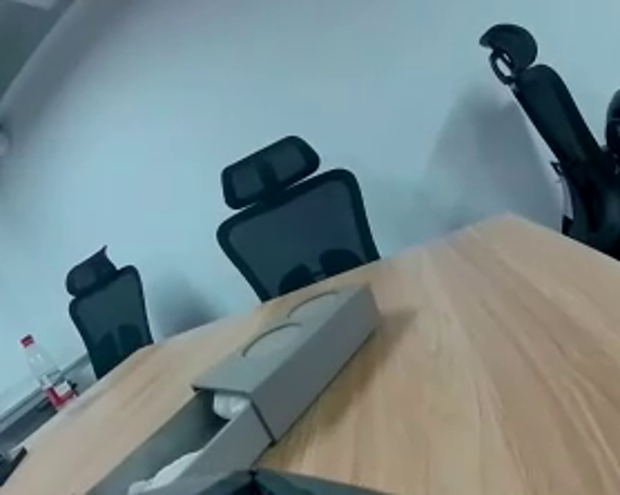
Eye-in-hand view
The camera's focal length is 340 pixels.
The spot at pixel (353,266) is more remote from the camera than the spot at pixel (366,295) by 0.7 metres.
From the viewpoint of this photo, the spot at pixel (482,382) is 0.3 metres away.
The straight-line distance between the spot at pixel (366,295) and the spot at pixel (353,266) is 0.7 metres.
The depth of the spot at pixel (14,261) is 2.1 metres.
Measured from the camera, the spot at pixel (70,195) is 1.9 metres away.
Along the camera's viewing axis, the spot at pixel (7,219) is 2.0 metres out.
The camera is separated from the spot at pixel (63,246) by 2.0 metres.
